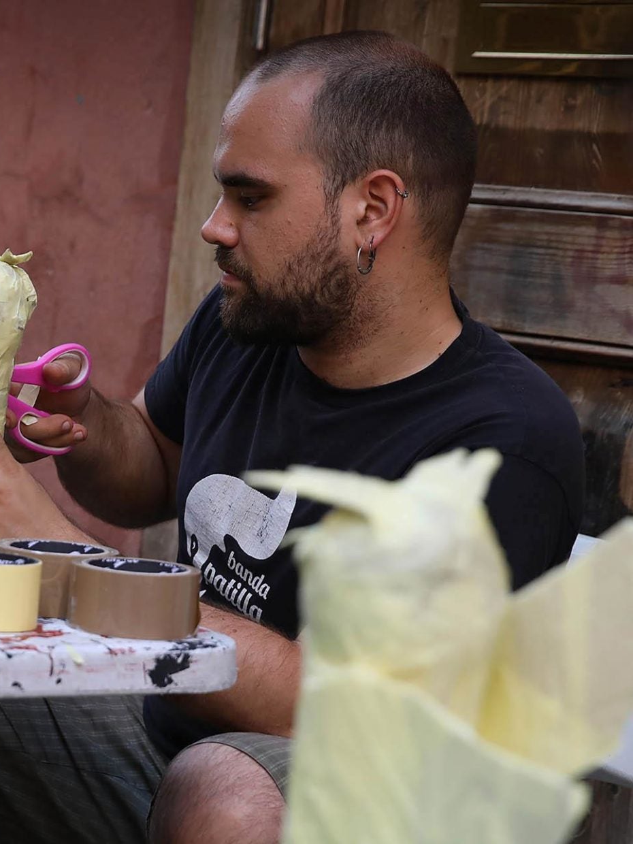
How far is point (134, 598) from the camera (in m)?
1.542
